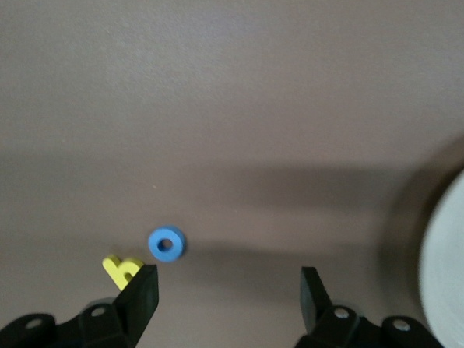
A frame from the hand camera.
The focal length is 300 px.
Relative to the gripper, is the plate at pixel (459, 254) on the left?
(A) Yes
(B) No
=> B
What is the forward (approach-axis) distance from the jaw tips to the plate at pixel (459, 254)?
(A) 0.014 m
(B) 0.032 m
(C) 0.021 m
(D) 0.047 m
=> D
